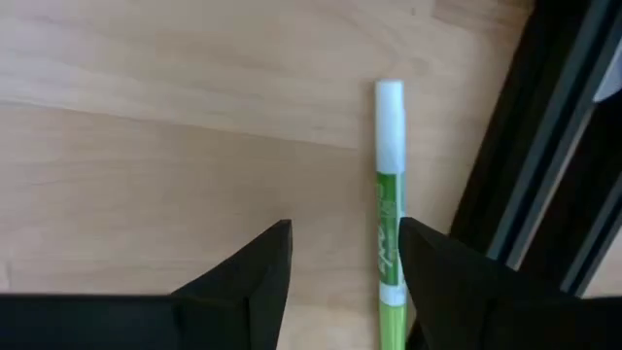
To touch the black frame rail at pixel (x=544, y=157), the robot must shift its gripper eight centimetres right, two centimetres up and two centimetres forward.
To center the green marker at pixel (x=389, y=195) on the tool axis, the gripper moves two centimetres right and one centimetre up.
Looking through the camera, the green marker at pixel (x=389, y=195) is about twelve centimetres away.
